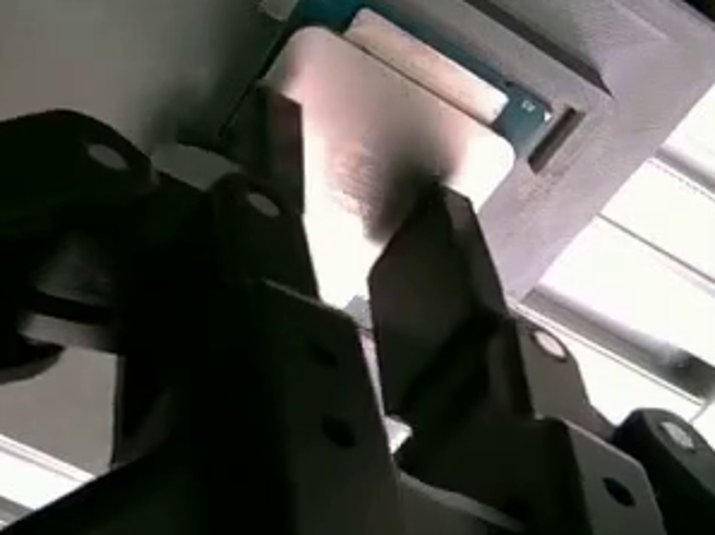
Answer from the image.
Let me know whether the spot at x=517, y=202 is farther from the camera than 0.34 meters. No.
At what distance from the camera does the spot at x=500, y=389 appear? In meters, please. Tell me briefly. 0.121 meters.
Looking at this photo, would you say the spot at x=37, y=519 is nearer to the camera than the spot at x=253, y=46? Yes.
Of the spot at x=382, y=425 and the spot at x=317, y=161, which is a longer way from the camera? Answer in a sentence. The spot at x=317, y=161 lies farther out.
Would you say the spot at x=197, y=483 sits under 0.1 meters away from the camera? Yes.
